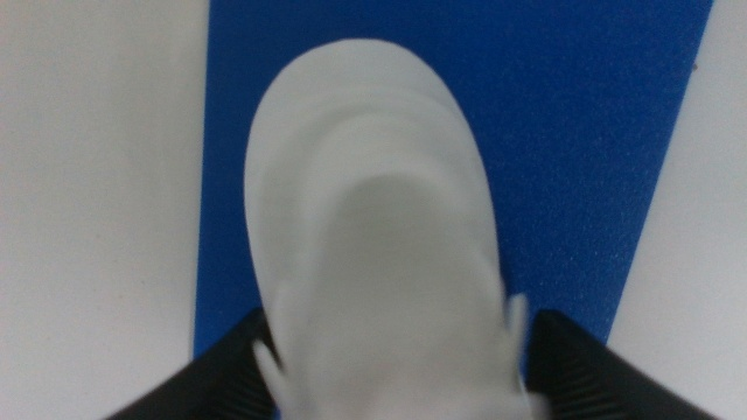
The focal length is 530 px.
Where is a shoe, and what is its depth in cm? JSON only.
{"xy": [374, 235], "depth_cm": 12.3}
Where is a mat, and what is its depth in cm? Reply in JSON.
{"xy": [584, 117], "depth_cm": 13.1}
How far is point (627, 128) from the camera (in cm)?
13.1
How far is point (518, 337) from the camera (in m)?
0.149
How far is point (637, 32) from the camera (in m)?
0.124
